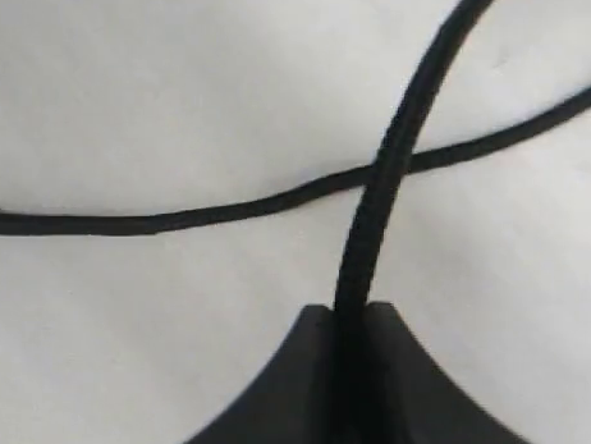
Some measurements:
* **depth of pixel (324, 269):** 22.1 cm
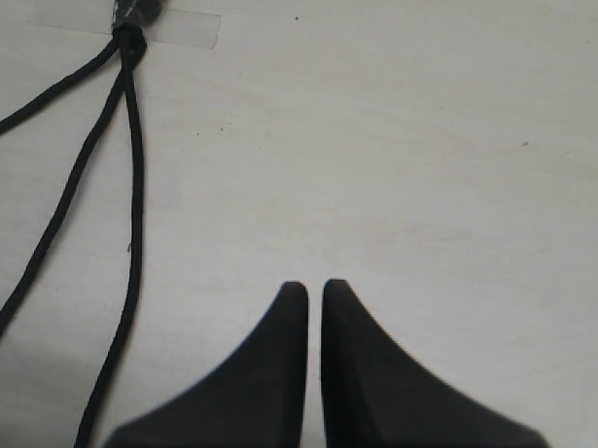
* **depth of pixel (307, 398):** 26.8 cm
